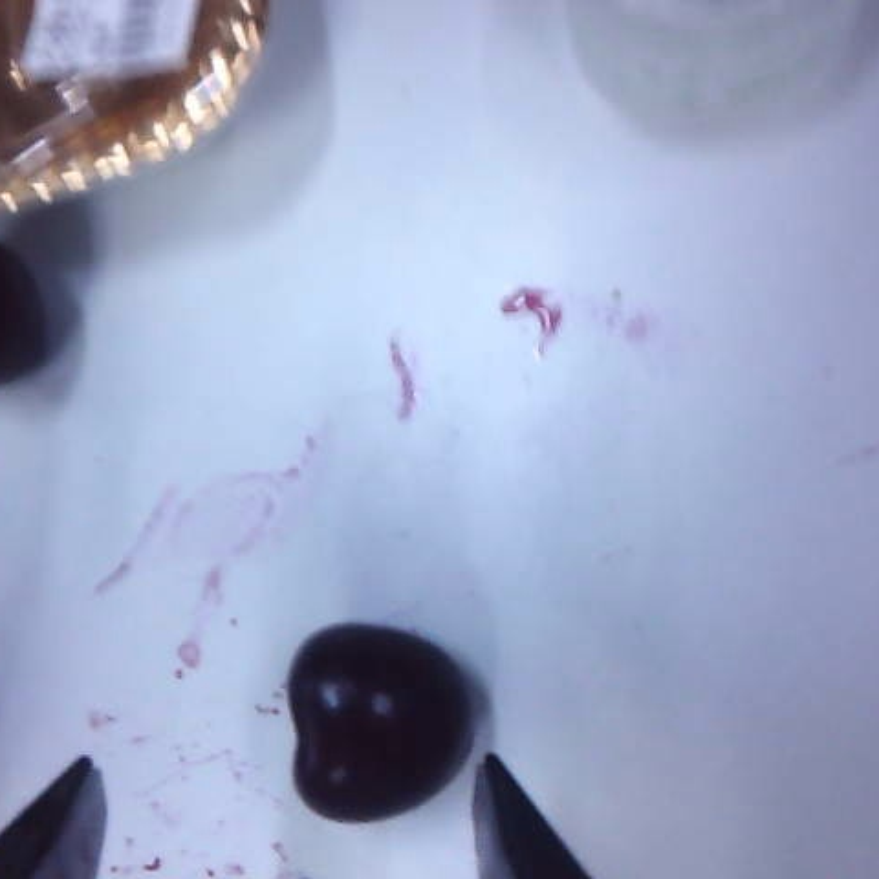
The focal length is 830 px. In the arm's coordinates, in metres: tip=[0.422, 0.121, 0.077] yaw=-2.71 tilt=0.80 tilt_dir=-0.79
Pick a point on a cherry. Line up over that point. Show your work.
Cherry: at (376, 718)
Going straight down, the gripper lands at: (359, 731)
Error right in the picture: about 0.002 m
Error up in the picture: about 0.002 m
Picture right, in the arm's axes = (cos(yaw), sin(yaw)) = (cos(-2.71), sin(-2.71)) = (-0.908, -0.418)
Picture up, in the arm's axes = (-sin(yaw), cos(yaw)) = (0.418, -0.908)
Move = error right * picture right + error up * picture up = 0.002 * (-0.908, -0.418) + 0.002 * (0.418, -0.908) = (-0.001, -0.003) m
Target = tip + move = (0.422, 0.121) + (-0.001, -0.003) = (0.421, 0.118) m
Length of the move = sqrt((-0.001)^2 + (-0.003)^2) = 0.003 m
Lined up before the move (within 0.02 m)? 0.003 < 0.02, so yes
